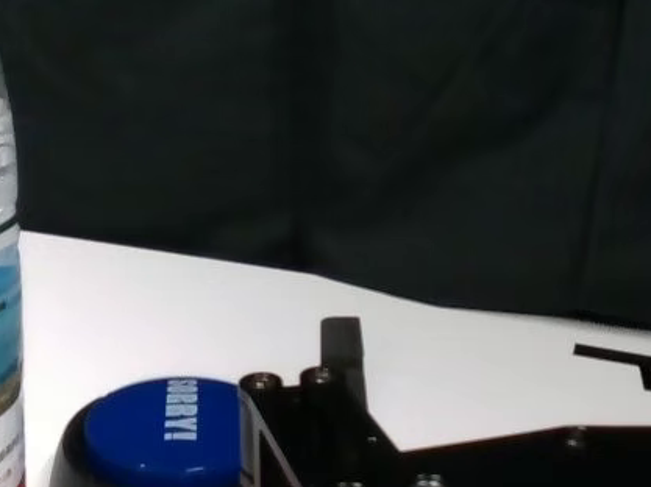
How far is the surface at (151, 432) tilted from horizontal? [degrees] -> 6
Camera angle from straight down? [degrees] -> 71
